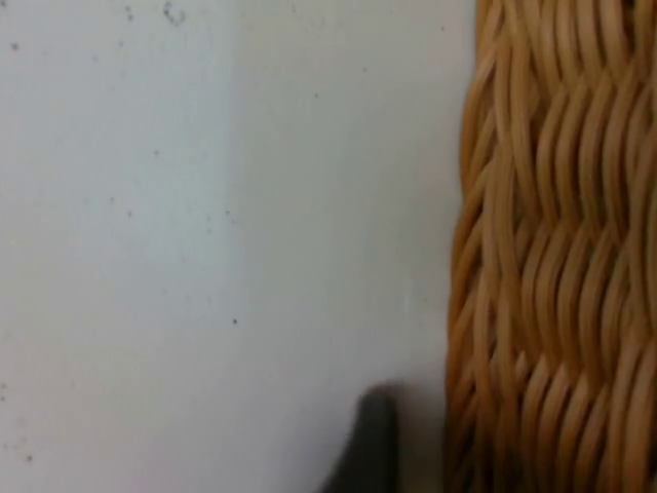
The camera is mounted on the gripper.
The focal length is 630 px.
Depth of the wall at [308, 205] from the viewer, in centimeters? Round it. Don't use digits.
Eleven centimetres
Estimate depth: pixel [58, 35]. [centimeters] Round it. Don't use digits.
Nine centimetres
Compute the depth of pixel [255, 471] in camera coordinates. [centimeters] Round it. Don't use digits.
Thirteen centimetres
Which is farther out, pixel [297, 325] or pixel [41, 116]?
Pixel [297, 325]
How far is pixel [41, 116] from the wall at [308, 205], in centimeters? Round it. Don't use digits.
Four centimetres
